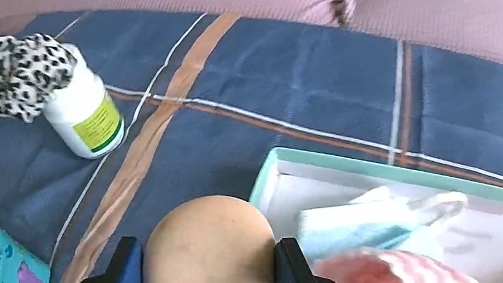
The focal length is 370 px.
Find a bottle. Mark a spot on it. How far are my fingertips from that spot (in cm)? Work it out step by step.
Where the fingertips would meet: at (206, 250), depth ≈ 12.9 cm
Bottle: at (85, 111), depth ≈ 28.8 cm
Forward = object depth - fingertip depth = 28.8 - 12.9 = 15.9 cm
Right of the fingertips ≈ -9.8 cm
Down from the fingertips ≈ -6.7 cm
Total distance = sqrt(forward^2 + right^2 + down^2) = sqrt(15.9^2 + (-9.8)^2 + (-6.7)^2) = 19.8 cm
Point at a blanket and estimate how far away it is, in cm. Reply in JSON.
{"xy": [317, 88], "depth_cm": 31.7}
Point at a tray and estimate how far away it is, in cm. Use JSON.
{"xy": [428, 178], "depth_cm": 21.2}
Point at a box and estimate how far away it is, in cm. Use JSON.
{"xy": [275, 171], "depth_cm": 26.6}
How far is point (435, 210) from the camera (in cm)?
20.7
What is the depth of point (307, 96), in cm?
31.4
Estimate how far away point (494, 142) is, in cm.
24.0
